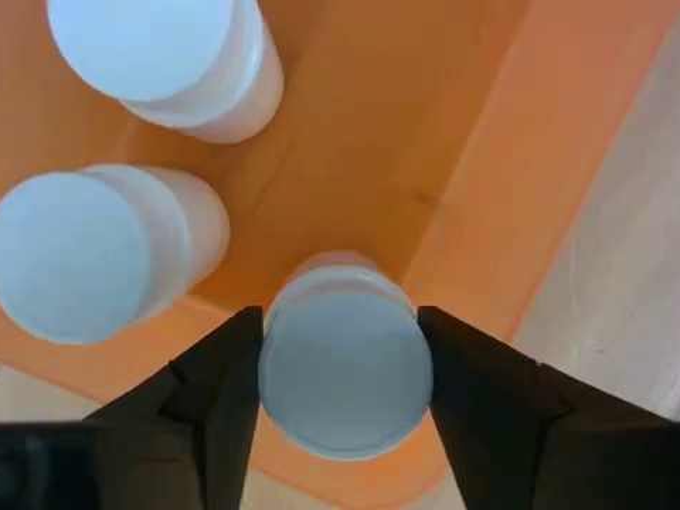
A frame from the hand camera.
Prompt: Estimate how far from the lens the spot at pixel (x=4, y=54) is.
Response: 15.4cm from the camera.

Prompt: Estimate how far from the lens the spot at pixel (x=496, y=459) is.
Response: 7.2cm from the camera.

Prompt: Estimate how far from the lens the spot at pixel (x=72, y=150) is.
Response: 16.0cm from the camera.

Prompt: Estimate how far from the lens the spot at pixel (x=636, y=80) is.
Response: 16.7cm from the camera.

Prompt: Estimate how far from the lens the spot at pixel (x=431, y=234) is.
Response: 17.0cm from the camera.

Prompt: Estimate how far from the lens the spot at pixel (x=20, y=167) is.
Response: 16.0cm from the camera.

